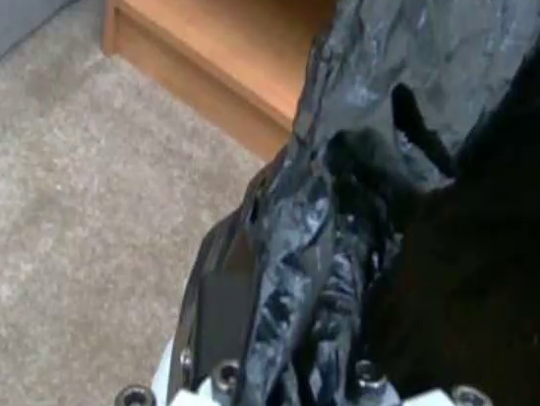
Along the viewing direction, how far away is the spot at (27, 245)?
A: 17 in
B: 11 in
C: 7 in
-> A
In terms of distance to the camera, which is greater: the spot at (24, 305) or the spot at (229, 4)?
A: the spot at (24, 305)
B: the spot at (229, 4)
-> B
What's the 3D distance the spot at (27, 245) to the spot at (284, 92)?
A: 4 in
B: 13 in
C: 7 in
-> B
Is the spot at (284, 92) or is the spot at (373, 256) the farther one from the camera?
A: the spot at (284, 92)
B: the spot at (373, 256)
-> A
Depth of the spot at (207, 142) from the viewer?
A: 51 in
B: 24 in
C: 106 in
D: 12 in
-> B
Report the depth value at the spot at (300, 0).
A: 30 in
B: 55 in
-> A
So how far is the spot at (229, 4) from the spot at (207, 142)?
A: 6 in
B: 3 in
-> A
Measure how far the spot at (24, 305) and the spot at (373, 256) are from each other.
A: 4 in
B: 15 in
C: 2 in
D: 7 in
-> B
